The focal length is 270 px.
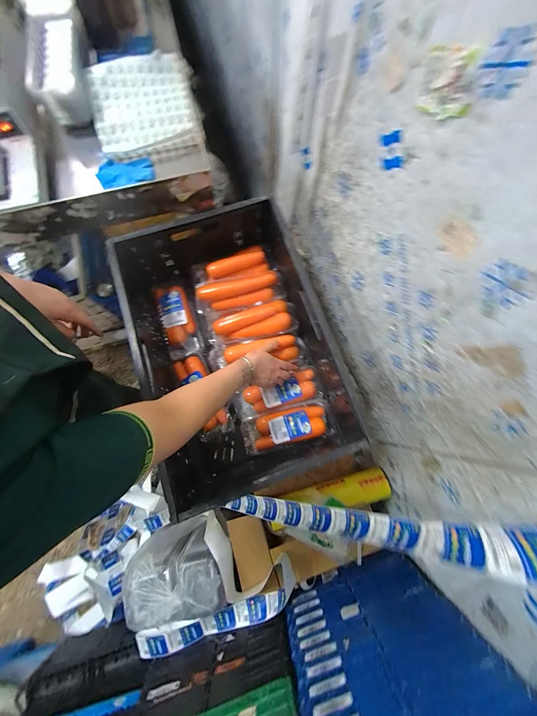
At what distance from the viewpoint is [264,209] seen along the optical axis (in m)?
0.64

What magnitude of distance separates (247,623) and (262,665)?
0.15 metres

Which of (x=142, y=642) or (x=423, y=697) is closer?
(x=423, y=697)

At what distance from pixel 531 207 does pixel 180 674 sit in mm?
1175

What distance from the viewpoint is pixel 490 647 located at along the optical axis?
53.0 centimetres

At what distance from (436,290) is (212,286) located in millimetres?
496

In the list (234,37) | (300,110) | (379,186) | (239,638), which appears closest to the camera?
(379,186)

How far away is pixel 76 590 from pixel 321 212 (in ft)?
5.74

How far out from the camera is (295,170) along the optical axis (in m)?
0.70

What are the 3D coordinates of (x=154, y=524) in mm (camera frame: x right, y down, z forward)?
(-460, 672, 1084)

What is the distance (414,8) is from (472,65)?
116mm

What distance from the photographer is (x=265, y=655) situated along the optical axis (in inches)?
27.13

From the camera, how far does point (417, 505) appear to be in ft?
2.23

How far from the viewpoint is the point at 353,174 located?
1.626 feet

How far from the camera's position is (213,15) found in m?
0.92

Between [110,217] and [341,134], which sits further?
[110,217]

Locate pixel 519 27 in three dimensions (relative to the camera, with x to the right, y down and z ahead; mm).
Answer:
(201, -264, 215)

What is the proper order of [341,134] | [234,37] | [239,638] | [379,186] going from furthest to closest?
[234,37]
[239,638]
[341,134]
[379,186]

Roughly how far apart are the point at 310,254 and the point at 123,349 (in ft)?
3.29

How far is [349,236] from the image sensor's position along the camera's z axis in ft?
1.90

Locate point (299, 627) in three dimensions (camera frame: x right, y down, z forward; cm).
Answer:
(8.4, 72.6, 72.1)

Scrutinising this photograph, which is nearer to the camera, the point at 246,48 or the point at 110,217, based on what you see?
the point at 110,217

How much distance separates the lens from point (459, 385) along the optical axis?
39.9 centimetres
